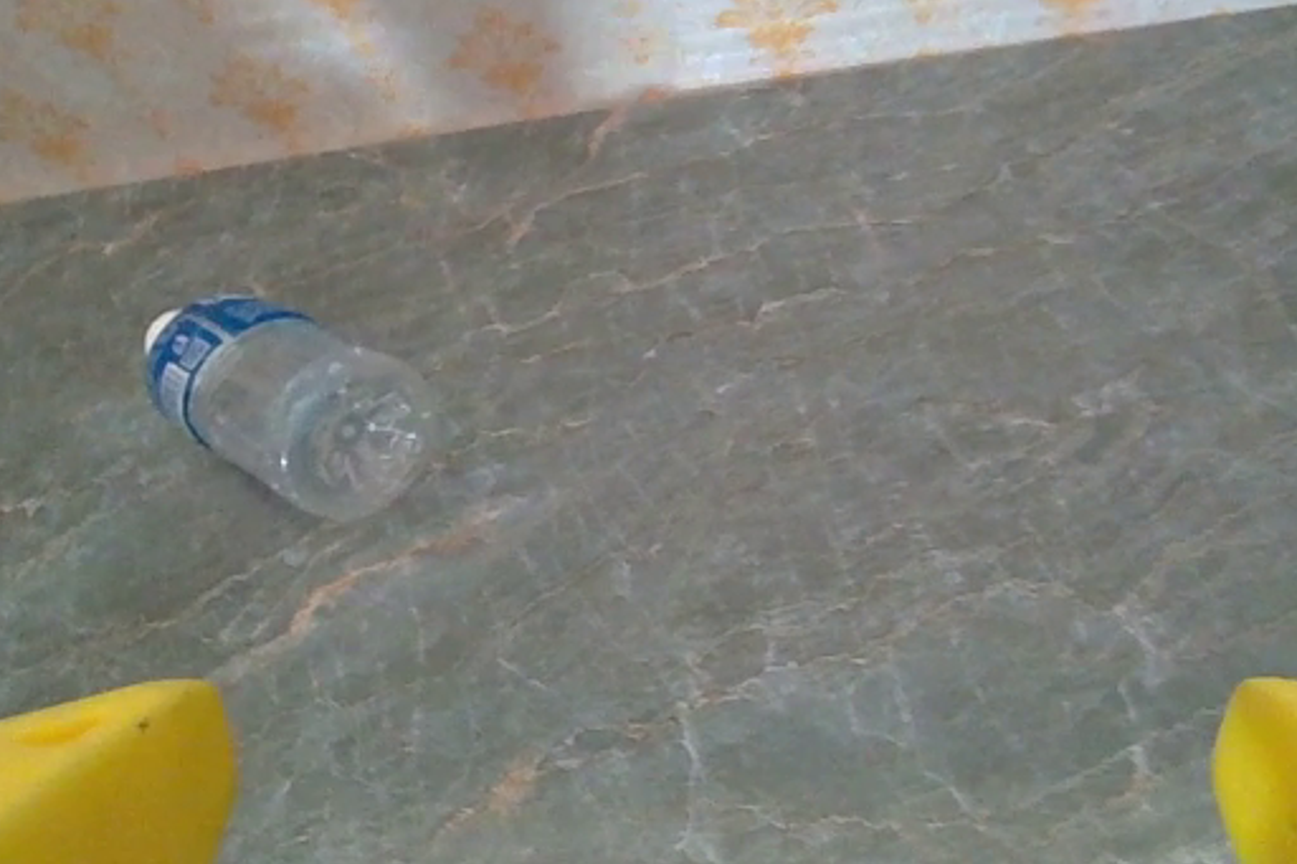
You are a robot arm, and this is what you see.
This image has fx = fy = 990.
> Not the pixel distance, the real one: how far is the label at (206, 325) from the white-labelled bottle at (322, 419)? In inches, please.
3.3 in
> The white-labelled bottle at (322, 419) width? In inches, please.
2.3 in
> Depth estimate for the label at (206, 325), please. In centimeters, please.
39.2 cm
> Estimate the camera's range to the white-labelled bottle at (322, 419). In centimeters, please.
34.9 cm
